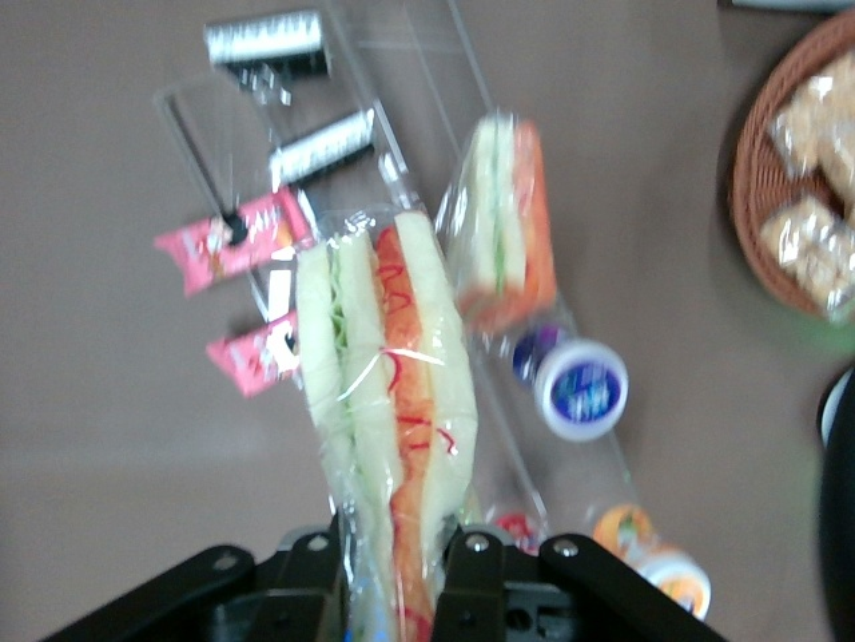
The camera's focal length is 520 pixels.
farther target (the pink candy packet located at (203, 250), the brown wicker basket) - The brown wicker basket
